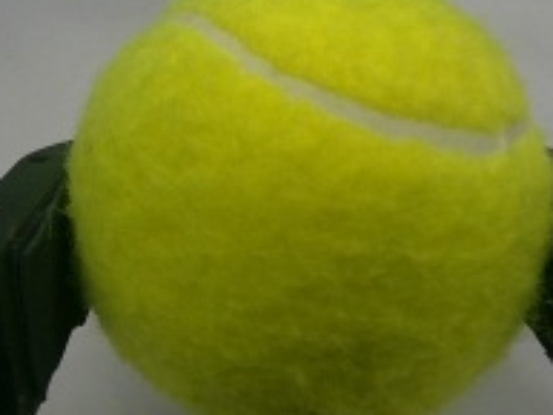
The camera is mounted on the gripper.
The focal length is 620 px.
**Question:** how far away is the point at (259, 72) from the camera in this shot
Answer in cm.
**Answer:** ~6.6 cm

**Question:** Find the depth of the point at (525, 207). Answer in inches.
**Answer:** ~2.9 in

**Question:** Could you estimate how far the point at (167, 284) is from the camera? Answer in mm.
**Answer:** ~72 mm

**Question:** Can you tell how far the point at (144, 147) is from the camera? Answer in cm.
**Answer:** ~6.9 cm

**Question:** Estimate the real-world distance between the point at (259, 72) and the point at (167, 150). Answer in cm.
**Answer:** ~1.3 cm

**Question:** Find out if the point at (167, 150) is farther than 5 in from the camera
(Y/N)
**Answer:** N

